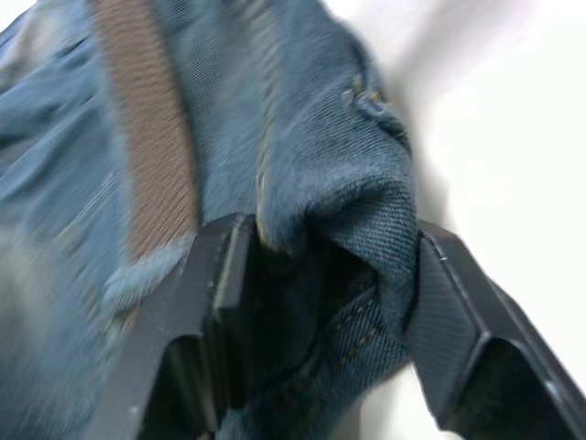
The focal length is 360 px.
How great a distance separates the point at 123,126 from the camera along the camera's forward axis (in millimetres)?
113

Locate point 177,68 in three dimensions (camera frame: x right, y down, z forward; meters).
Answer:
(-0.038, -0.051, 0.120)

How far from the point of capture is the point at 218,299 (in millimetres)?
61

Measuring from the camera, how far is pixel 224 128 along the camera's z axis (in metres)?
0.11

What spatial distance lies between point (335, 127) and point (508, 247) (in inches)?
2.02

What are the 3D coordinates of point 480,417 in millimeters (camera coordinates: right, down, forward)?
(33, 34, 61)

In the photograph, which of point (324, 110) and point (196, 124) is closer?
point (324, 110)

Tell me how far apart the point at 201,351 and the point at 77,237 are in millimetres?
88

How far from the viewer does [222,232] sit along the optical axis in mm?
74

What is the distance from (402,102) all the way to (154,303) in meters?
0.10

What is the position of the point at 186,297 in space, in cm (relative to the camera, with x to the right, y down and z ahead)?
(-1.8, 1.3, 6.1)

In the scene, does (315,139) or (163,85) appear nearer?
(315,139)

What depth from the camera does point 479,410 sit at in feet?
0.20

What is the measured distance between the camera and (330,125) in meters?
0.08

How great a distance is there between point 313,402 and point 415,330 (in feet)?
0.10

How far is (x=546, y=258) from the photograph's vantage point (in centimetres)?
8.3

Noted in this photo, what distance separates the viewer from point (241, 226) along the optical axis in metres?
0.08

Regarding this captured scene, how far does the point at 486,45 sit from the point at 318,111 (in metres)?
0.07

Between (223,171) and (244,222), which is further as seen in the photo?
(223,171)

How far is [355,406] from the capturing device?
0.286 feet

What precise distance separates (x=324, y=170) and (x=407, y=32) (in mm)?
90
